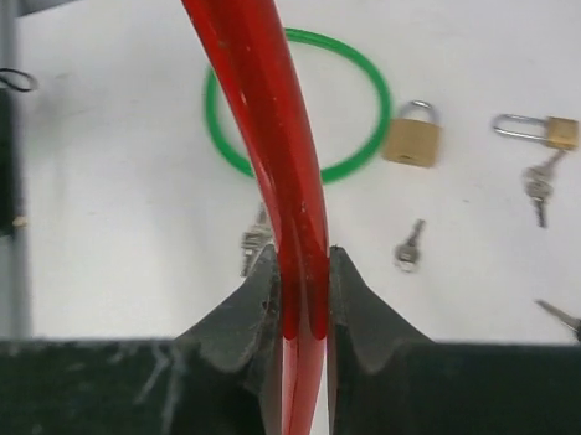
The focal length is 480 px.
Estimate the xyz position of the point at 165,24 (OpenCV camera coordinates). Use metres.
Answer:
(-0.151, -0.234, 0.581)

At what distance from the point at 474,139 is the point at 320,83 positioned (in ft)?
0.546

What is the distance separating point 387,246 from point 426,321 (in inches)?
2.72

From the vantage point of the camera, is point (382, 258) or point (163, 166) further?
point (163, 166)

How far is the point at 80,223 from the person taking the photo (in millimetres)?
451

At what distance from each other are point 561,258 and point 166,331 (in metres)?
0.318

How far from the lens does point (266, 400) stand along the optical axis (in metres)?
0.073

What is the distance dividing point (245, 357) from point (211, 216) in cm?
37.4

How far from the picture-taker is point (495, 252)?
384 mm

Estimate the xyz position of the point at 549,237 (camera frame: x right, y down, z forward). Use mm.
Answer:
(211, 16, 384)

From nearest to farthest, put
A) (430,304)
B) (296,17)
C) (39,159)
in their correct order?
(430,304) < (39,159) < (296,17)

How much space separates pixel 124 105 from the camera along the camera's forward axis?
0.520 metres

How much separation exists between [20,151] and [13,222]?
9.1 centimetres

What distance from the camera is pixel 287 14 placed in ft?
1.839

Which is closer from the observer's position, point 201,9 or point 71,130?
point 201,9

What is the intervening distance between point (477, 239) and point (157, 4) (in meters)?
0.480

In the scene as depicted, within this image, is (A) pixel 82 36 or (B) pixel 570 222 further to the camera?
(A) pixel 82 36

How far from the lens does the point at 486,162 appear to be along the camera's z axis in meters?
0.426

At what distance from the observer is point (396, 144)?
43.1 cm

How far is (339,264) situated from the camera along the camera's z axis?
0.409ft

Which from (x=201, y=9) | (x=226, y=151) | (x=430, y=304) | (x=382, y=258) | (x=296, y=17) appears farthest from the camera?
(x=296, y=17)

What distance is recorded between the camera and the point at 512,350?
0.035m

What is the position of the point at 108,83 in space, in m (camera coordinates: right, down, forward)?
(-0.202, -0.150, 0.541)
